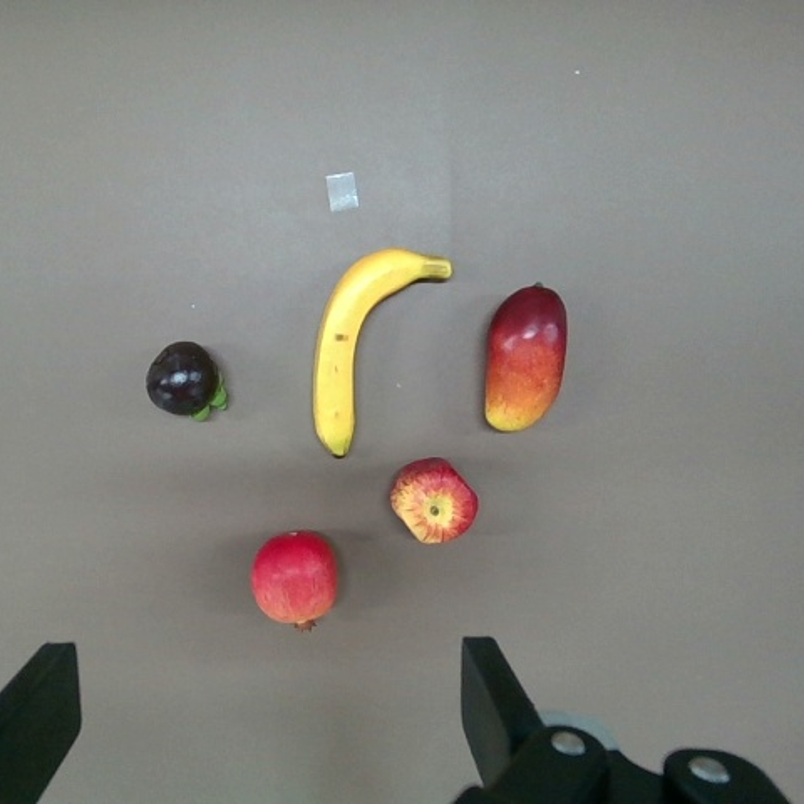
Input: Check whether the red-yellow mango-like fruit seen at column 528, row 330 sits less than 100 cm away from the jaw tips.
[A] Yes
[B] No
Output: [A]
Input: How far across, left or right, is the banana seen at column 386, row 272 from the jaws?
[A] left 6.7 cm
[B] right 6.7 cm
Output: [B]
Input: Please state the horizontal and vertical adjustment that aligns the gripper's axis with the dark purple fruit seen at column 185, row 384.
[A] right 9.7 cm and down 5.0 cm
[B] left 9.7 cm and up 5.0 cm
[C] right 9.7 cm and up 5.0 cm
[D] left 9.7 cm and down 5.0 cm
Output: [B]
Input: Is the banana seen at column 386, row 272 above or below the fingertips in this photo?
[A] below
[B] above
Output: [B]
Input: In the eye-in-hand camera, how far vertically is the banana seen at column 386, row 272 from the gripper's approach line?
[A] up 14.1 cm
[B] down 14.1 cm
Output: [A]
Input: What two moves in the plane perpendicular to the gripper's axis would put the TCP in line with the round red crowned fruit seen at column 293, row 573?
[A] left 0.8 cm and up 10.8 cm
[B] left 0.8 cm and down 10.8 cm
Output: [B]
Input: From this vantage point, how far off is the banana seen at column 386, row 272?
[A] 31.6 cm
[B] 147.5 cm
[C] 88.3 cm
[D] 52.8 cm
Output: [D]
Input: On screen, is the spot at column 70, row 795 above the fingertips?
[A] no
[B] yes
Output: [A]
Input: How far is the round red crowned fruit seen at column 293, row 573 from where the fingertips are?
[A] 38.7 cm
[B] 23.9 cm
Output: [A]
